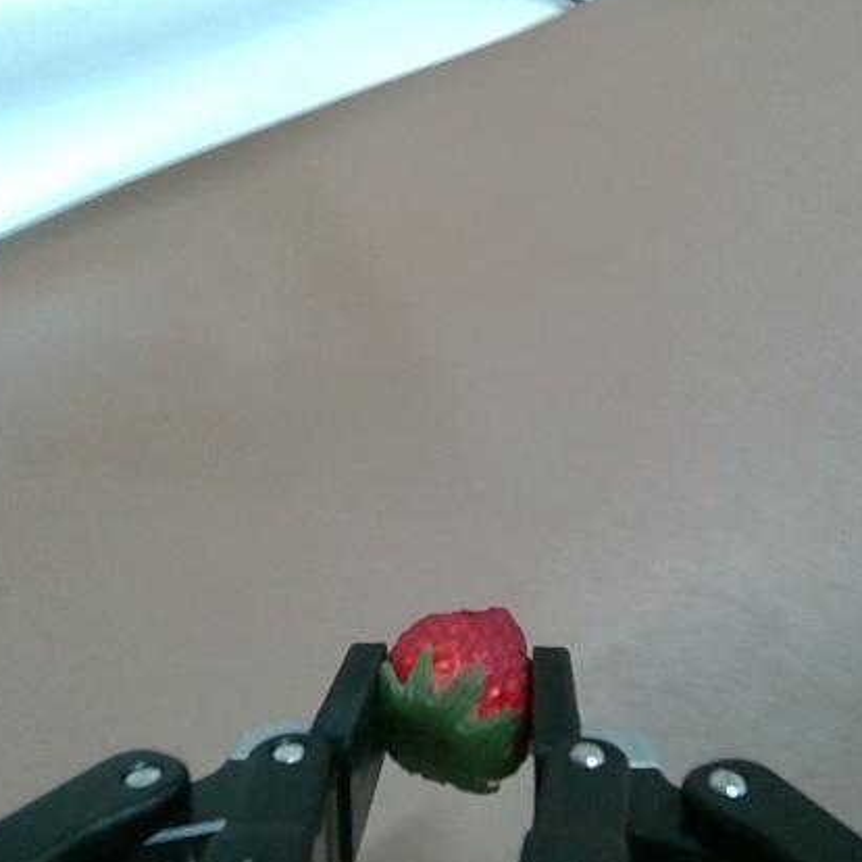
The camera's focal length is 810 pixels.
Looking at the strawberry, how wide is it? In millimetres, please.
26 mm
